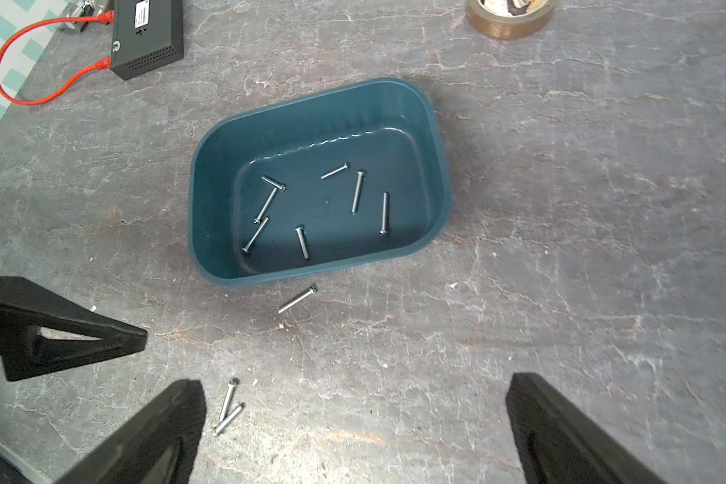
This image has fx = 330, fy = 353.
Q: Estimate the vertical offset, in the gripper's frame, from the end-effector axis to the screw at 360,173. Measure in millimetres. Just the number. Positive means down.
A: 33
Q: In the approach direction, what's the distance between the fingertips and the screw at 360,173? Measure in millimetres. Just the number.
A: 279
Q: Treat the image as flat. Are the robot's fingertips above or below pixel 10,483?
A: above
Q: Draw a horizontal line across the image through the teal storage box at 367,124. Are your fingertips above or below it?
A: below
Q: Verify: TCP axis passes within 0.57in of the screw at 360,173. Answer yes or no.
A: no
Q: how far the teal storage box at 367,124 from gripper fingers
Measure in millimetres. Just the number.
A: 307
